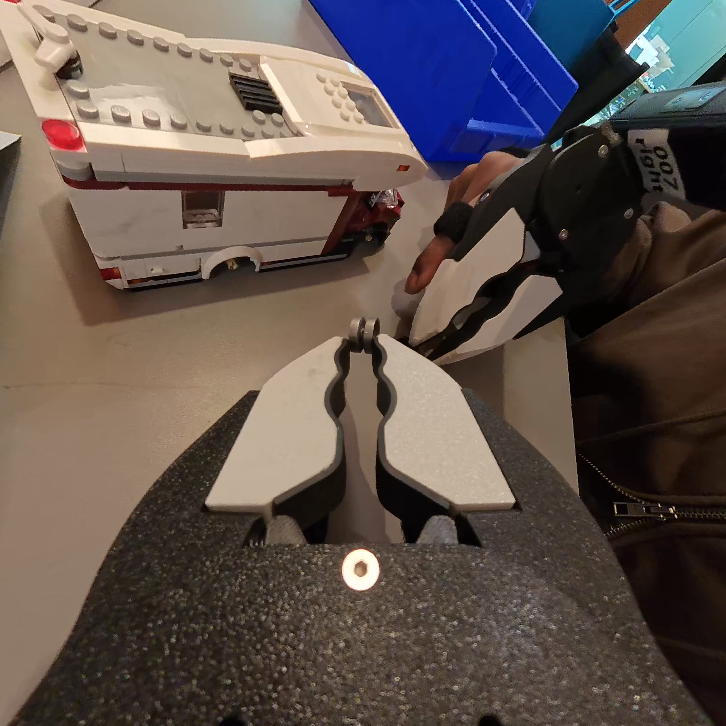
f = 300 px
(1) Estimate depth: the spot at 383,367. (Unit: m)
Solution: 0.105 m
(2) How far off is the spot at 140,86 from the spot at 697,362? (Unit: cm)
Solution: 35.4 cm
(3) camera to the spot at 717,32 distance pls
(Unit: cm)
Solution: 287.3 cm
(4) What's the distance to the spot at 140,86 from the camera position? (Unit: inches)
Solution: 4.1 in
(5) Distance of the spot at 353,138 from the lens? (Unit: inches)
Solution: 5.5 in
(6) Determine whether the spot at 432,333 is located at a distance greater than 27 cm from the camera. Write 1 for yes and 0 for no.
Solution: 0
